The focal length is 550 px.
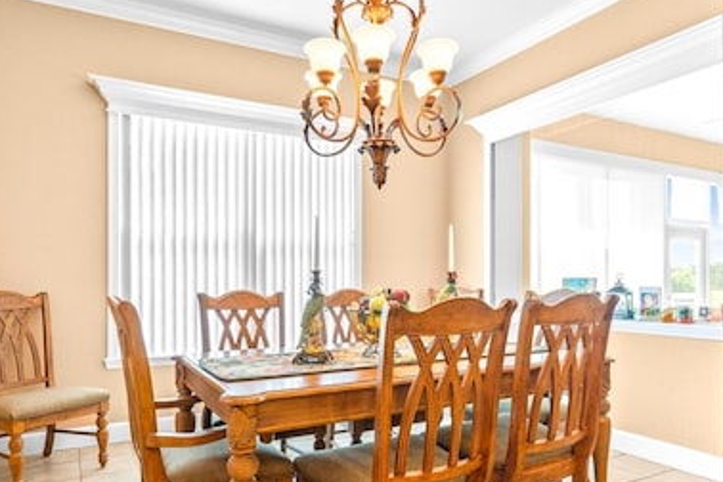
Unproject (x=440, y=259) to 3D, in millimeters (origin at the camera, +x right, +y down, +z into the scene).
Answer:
(741, 194, 5164)

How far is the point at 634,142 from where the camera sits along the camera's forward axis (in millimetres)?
4335

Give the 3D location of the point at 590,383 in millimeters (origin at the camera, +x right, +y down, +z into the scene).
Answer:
(882, 557, 2078)

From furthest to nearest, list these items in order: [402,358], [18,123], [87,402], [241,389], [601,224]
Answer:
[601,224] > [18,123] > [87,402] > [402,358] > [241,389]

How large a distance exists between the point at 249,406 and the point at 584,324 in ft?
4.08

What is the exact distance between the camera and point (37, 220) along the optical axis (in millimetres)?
3622

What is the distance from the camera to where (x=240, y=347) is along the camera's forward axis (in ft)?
10.9

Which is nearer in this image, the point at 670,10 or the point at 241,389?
the point at 241,389

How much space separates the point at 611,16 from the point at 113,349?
4053mm

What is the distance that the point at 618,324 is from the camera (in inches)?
149

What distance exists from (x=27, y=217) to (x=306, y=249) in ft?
6.45

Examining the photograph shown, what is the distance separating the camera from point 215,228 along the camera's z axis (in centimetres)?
418

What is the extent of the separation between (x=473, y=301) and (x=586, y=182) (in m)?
3.23

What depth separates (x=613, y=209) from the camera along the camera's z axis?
175 inches

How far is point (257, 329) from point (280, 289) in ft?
3.26

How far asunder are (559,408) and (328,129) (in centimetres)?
320

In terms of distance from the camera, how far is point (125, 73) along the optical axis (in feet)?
13.1

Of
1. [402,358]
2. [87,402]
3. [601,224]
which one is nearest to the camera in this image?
[402,358]

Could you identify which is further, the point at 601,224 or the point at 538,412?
the point at 601,224

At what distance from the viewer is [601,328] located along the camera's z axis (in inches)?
81.9

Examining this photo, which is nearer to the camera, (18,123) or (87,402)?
(87,402)

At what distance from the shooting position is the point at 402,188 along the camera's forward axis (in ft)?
16.5

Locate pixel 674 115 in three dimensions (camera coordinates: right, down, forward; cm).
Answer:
(212, -83, 388)
